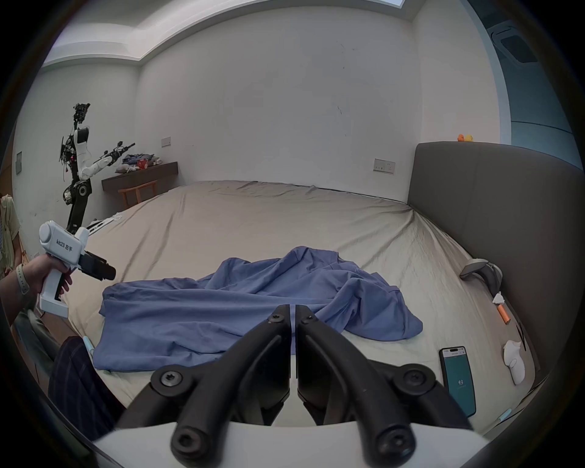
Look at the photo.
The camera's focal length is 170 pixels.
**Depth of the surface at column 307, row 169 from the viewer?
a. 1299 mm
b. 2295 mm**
a. 1299 mm

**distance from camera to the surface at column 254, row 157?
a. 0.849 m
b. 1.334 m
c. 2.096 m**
b. 1.334 m

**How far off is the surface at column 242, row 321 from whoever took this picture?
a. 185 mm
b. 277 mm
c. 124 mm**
b. 277 mm

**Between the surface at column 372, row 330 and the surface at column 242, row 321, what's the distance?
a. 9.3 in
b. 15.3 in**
a. 9.3 in

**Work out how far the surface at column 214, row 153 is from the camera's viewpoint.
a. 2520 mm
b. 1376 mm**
b. 1376 mm

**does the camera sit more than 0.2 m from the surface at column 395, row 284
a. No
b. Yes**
b. Yes

